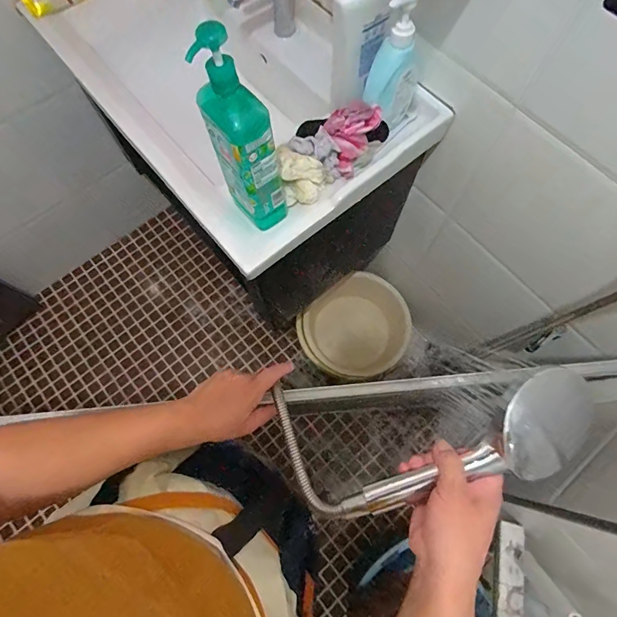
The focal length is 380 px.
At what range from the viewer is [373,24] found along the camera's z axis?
58.0 cm

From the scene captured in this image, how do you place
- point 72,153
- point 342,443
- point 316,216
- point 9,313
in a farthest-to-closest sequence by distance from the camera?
1. point 9,313
2. point 72,153
3. point 342,443
4. point 316,216

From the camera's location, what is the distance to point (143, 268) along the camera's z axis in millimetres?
1522

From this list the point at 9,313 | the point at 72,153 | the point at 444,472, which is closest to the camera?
the point at 444,472

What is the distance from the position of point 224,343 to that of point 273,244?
89.3cm

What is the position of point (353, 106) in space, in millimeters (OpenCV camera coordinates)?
(74, -335, 629)

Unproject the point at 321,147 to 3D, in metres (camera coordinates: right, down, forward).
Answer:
(0.021, -0.259, 0.609)

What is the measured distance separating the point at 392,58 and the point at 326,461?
72.2 centimetres

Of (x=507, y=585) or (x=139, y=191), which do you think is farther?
(x=139, y=191)

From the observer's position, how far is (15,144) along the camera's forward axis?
1086 mm

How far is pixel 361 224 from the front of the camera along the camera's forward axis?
1.344m

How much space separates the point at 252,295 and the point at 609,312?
107.0 centimetres

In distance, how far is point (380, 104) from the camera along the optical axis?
632 mm

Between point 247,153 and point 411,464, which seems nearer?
point 411,464

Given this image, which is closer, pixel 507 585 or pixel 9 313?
pixel 507 585

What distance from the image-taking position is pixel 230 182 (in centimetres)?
57.2

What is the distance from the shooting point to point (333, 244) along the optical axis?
4.548 feet

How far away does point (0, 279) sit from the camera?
137.3 cm

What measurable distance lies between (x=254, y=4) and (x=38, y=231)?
106.9cm

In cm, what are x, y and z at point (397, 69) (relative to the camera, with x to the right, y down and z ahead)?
(14.0, -37.5, 59.7)

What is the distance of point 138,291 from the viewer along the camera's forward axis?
58.09 inches

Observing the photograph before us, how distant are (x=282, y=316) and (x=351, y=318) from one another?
10.18 inches

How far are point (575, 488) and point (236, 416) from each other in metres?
0.630
